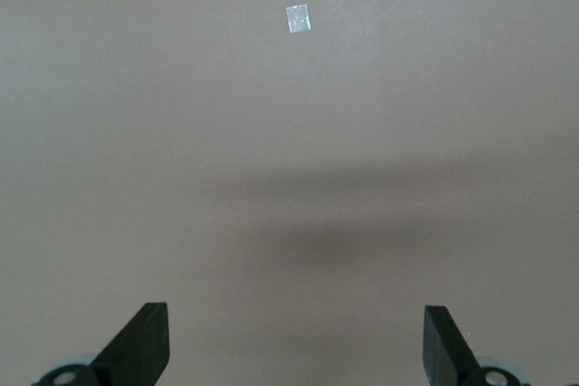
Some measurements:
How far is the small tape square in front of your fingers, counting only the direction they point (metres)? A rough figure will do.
0.35 metres
